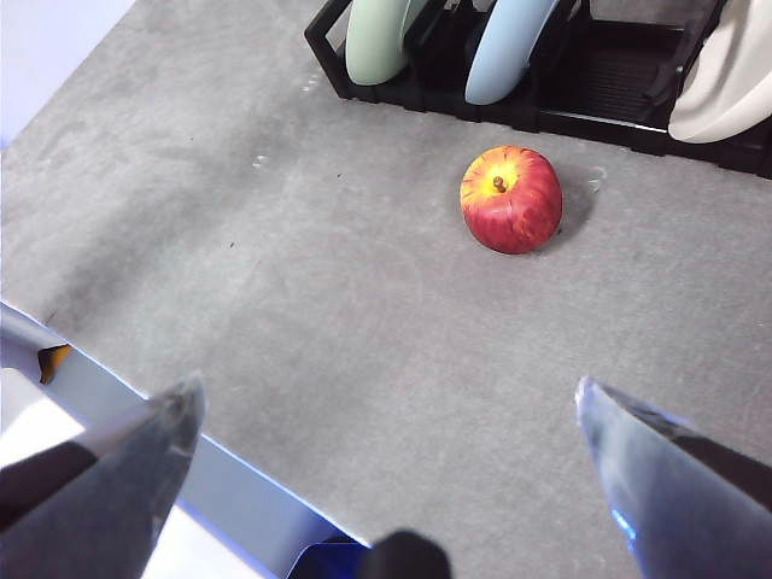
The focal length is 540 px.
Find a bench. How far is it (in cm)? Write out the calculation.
Pixel: (303, 303)
Edges: (312, 500), (463, 122)
Span in pixels = √((463 − 312)² + (500 − 122)²) = 407 px
True span ≈ 33.8 cm
Distance from the camera = focal length × true span / span in pixels = 540 × 33.8 / 407 = 44.8 cm
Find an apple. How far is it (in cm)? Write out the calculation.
Pixel: (513, 199)
Edges: (510, 145), (510, 253)
Span in pixels = 253 − 145 = 108 px
True span ≈ 7.5 cm
Distance from the camera = focal length × true span / span in pixels = 540 × 7.5 / 108 = 37.5 cm
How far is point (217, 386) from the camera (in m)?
0.445
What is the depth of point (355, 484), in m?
0.369
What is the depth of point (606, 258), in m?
0.383
